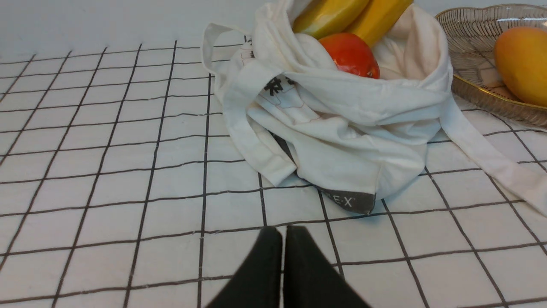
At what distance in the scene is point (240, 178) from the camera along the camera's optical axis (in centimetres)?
33.4

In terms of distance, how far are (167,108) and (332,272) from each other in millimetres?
361

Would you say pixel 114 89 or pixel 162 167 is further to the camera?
pixel 114 89

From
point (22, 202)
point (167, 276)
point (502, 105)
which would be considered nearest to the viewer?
point (167, 276)

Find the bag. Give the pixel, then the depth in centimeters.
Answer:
(342, 128), 32.3 centimeters

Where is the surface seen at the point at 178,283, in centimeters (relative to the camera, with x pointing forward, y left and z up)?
(26.0, 6.5, -8.4)

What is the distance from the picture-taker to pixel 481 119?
38.7cm

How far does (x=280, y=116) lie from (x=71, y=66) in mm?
308

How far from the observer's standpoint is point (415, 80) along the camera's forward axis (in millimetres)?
316

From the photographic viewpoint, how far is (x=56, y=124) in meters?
0.40

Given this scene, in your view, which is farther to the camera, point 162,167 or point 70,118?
point 70,118

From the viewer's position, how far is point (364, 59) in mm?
353

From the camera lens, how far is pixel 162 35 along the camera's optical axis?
20.72 inches

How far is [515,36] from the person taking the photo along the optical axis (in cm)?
38.8

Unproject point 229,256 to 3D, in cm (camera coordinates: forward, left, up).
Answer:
(27.6, 3.2, -7.0)

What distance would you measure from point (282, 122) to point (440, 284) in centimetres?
17.4

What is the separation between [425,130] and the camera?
0.35 metres

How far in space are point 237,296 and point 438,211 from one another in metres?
0.26
